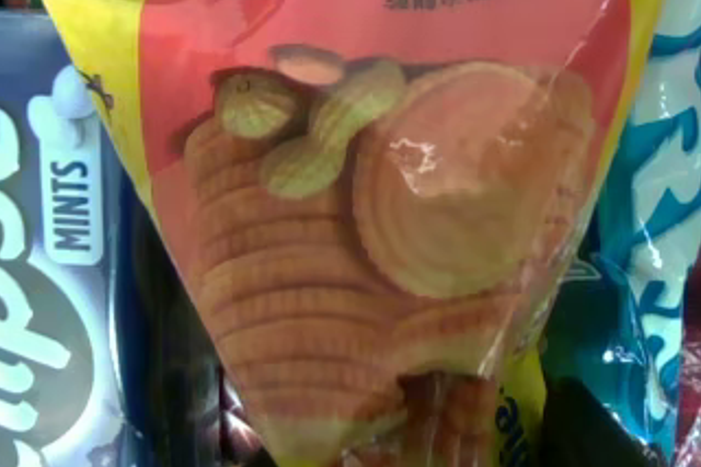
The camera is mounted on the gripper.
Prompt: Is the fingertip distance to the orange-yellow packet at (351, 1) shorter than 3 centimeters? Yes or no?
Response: No.

